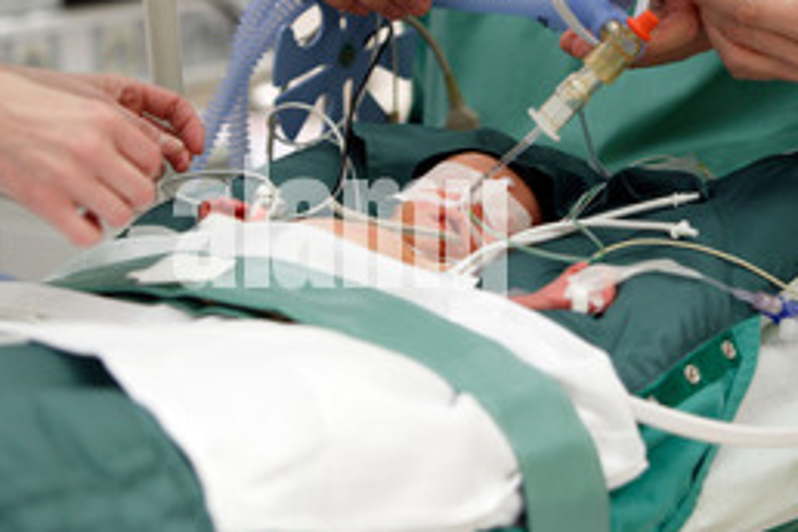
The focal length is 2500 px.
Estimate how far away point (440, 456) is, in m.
1.26
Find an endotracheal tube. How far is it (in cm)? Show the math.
Pixel: (595, 72)
Edges: (539, 128), (651, 17)
Size in pixels = √((651 - 539)² + (128 - 17)²) = 158 px
Real size ≈ 9.7 cm
Distance from the camera = focal length × real size / size in pixels = 2500 × 9.7 / 158 = 153.5 cm
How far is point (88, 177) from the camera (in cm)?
131.4
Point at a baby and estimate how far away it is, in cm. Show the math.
Pixel: (437, 211)
Edges: (202, 214), (536, 202)
Size in pixels = √((536 - 202)² + (214 - 202)²) = 334 px
Real size ≈ 21.9 cm
Distance from the camera = focal length × real size / size in pixels = 2500 × 21.9 / 334 = 163.9 cm
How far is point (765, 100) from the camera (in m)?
1.86
